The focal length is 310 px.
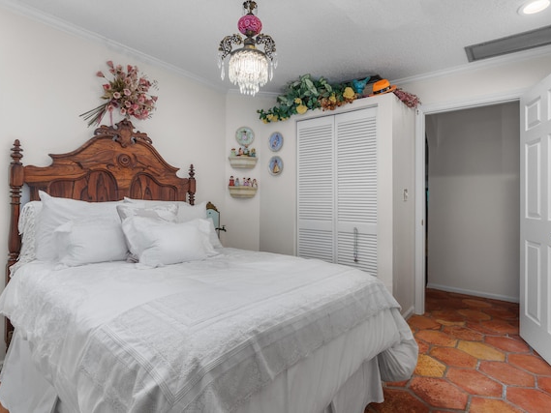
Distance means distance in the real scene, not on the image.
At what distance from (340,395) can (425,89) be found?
3.11 metres

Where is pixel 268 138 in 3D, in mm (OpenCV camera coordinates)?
(-82, -828, 3814)

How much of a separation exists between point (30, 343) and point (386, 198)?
277 cm

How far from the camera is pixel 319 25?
7.89 feet

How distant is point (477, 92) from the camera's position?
305 cm

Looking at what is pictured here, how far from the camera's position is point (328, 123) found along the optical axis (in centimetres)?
335

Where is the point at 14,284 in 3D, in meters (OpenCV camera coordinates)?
(-1.60, 0.48, 1.92)

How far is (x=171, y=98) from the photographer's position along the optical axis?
3.25 meters

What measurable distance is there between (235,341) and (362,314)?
2.62 feet

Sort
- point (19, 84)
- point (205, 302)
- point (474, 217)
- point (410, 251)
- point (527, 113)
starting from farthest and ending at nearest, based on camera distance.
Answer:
1. point (474, 217)
2. point (410, 251)
3. point (527, 113)
4. point (19, 84)
5. point (205, 302)

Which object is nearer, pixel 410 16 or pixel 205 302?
pixel 205 302

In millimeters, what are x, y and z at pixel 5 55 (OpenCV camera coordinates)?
(-1894, -1060, 2194)

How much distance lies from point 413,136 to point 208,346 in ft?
10.4

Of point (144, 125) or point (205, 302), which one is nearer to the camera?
point (205, 302)

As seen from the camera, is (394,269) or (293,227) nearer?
(394,269)

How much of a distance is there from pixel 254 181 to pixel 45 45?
2280 millimetres

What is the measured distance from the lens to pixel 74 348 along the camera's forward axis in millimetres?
1176

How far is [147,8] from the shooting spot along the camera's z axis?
2.23 m

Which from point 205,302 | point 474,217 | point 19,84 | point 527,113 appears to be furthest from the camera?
point 474,217

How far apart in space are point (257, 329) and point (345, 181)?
237 centimetres

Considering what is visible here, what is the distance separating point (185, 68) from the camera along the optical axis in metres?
3.24

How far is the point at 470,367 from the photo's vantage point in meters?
2.26

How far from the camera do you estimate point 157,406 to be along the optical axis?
855 millimetres
